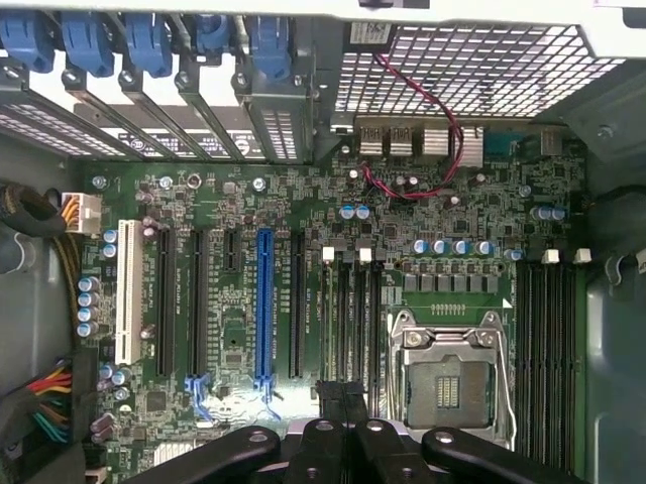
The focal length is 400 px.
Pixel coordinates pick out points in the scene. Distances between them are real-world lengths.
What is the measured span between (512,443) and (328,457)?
215mm

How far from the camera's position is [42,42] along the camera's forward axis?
5.31 inches

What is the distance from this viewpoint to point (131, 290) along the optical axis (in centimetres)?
23.9

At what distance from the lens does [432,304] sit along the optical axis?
0.257 metres

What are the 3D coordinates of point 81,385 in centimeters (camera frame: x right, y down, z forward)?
(-14.2, 8.2, 23.1)

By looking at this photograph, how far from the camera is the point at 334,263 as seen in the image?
0.254 m

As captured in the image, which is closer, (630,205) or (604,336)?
(630,205)

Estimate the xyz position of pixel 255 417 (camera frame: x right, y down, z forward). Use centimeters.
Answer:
(-4.2, 10.9, 25.2)

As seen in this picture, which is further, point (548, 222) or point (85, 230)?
point (548, 222)

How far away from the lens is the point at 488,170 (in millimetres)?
261

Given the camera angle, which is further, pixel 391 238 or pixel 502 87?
pixel 391 238

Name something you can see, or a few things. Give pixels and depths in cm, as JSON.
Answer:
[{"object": "socket", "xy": [449, 378], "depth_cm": 25.4}]

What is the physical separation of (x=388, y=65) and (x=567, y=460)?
269mm

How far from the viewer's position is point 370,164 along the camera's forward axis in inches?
10.09

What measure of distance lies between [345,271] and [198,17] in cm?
16.3

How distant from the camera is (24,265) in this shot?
0.206 meters

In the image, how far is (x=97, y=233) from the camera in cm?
24.9

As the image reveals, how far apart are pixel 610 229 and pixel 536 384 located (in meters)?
0.108
